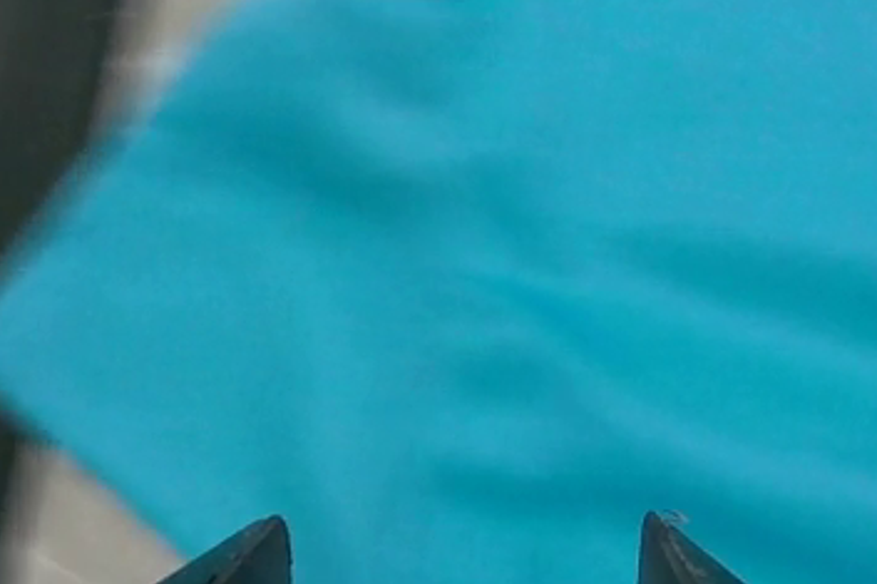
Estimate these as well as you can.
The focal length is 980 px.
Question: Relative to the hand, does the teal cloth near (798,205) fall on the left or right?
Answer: right

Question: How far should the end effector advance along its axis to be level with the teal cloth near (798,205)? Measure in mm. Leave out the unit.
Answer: 109

